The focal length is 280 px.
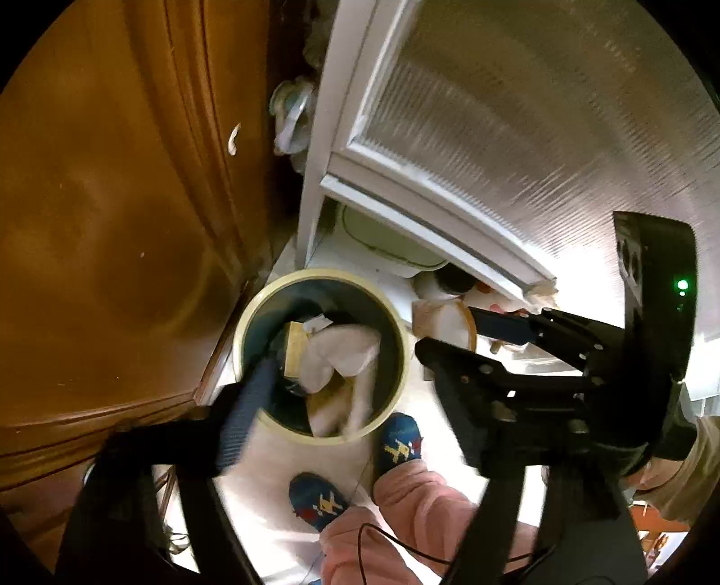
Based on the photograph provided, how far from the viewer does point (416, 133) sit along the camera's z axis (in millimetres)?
169

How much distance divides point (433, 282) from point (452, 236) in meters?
0.242

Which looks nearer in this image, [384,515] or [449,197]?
[449,197]

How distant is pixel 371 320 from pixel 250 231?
227 mm

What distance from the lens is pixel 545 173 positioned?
0.474ft

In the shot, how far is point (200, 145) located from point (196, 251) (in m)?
0.102

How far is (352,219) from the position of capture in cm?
33.8

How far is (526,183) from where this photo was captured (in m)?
0.161

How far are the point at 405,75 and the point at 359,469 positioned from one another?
0.640m

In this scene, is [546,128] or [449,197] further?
[449,197]

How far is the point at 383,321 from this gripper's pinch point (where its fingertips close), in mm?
277

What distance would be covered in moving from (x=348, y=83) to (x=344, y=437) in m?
0.356

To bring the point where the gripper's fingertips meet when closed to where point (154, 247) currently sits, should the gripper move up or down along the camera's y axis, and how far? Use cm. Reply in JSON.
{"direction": "up", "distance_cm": 5.9}

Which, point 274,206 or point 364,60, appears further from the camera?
point 274,206

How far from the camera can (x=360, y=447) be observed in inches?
20.41

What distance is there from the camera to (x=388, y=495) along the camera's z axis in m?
0.414

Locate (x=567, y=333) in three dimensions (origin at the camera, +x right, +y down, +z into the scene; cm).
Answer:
(12.6, 2.8, 12.8)

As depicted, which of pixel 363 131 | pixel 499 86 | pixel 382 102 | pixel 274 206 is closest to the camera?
pixel 499 86

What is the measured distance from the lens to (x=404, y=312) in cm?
51.8

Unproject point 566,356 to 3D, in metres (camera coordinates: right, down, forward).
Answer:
(0.126, 0.042, 0.126)

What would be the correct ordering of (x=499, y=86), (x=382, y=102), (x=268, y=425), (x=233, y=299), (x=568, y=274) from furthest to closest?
(x=233, y=299), (x=268, y=425), (x=568, y=274), (x=382, y=102), (x=499, y=86)

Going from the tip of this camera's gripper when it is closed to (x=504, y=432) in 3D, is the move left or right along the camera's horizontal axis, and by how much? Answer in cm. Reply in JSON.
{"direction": "right", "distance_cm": 5.1}

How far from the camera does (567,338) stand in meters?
0.127

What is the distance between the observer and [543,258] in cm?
20.8

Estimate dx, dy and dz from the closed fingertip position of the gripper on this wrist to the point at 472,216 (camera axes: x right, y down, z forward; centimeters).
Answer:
(9.2, -8.8, 6.7)

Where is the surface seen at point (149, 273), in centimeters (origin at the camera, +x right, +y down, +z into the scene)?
(-14.1, -0.8, 15.5)

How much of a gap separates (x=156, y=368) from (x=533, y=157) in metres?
0.361
